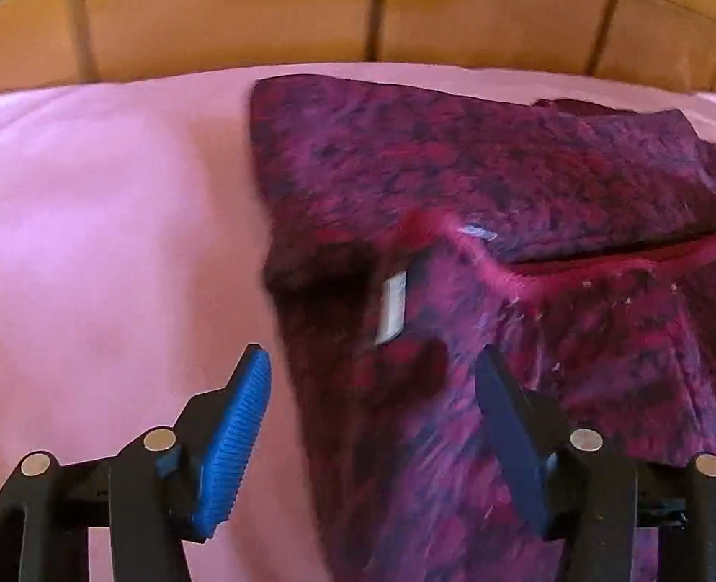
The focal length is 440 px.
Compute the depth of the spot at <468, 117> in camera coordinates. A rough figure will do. 27 cm
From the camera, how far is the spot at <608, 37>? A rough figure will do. 50 cm
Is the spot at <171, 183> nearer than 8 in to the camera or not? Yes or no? no
